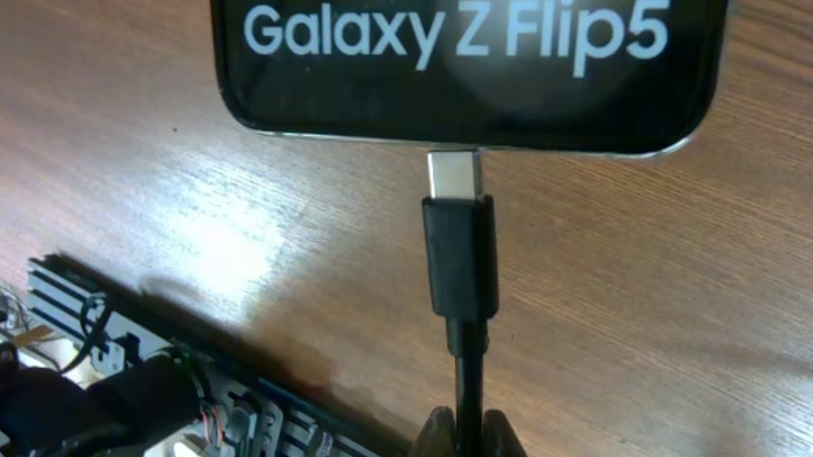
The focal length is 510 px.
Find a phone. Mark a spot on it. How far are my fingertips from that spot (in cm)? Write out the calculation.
Where the fingertips would meet: at (474, 433), depth ≈ 9.5 cm
Phone: at (530, 58), depth ≈ 6.2 cm
Forward = object depth − fingertip depth = 6.2 − 9.5 = -3.3 cm
Right of the fingertips ≈ 0.7 cm
Down from the fingertips ≈ -5.8 cm
Distance = √(forward² + right² + down²) = √((-3.3)² + 0.7² + (-5.8)²) = 6.7 cm
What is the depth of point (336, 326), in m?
0.389
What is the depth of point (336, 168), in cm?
36.0
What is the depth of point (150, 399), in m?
0.368
